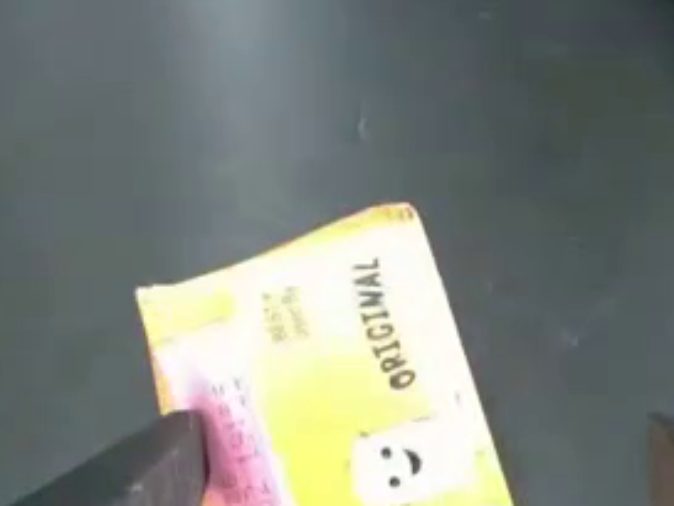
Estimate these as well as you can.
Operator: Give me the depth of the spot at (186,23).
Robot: 24.1 cm
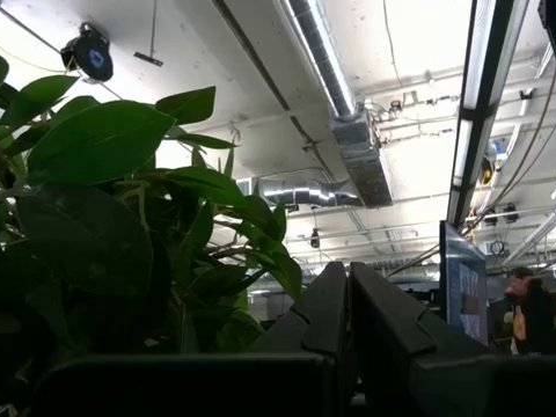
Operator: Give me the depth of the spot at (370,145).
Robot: 283.8 cm
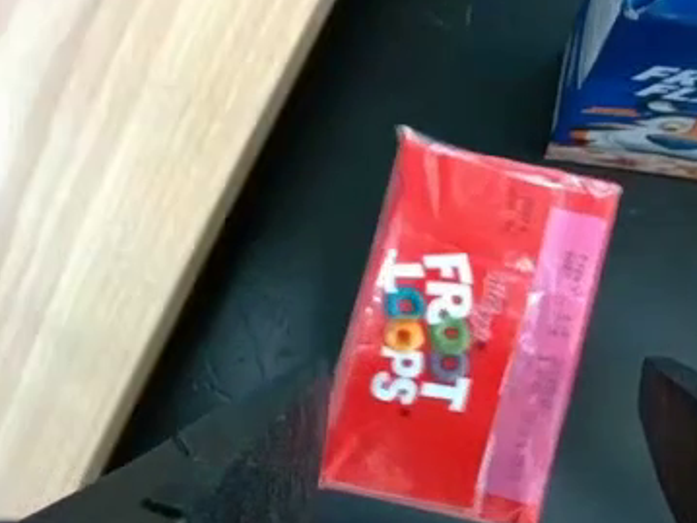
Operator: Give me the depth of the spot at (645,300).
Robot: 22.1 cm
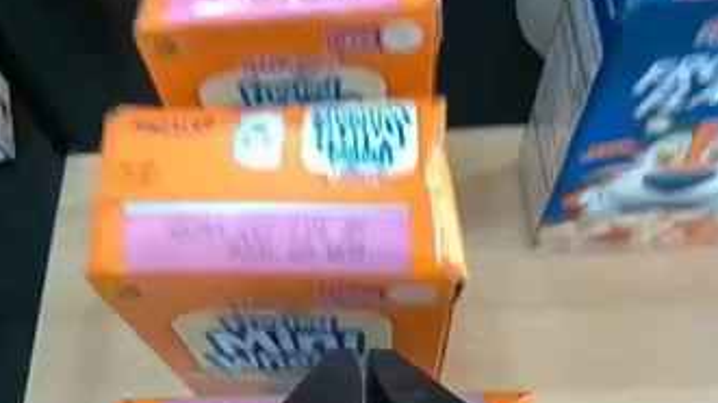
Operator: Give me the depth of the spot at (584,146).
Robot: 20.8 cm
